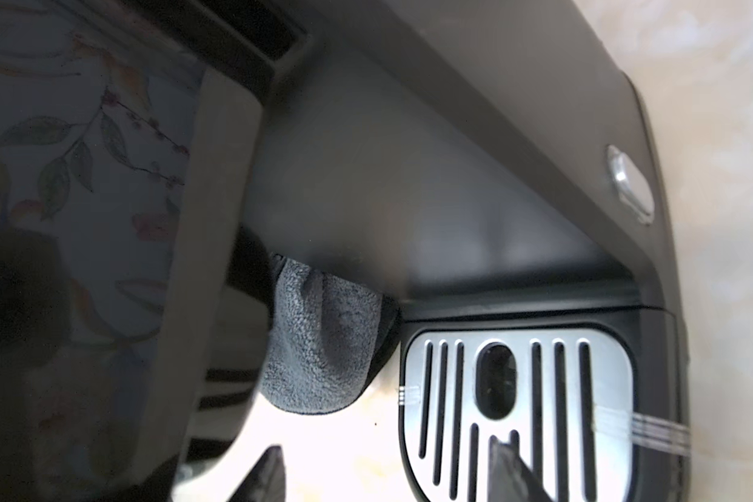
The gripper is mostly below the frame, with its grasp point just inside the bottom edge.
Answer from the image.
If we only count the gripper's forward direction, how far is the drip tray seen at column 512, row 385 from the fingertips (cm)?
6.7 centimetres
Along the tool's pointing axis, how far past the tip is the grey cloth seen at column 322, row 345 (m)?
0.093 metres
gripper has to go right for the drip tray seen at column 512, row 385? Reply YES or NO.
YES
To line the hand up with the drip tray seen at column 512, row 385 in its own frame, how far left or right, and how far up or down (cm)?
right 5.2 centimetres and down 4.1 centimetres
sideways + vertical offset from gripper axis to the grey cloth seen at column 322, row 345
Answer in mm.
left 33 millimetres and down 42 millimetres
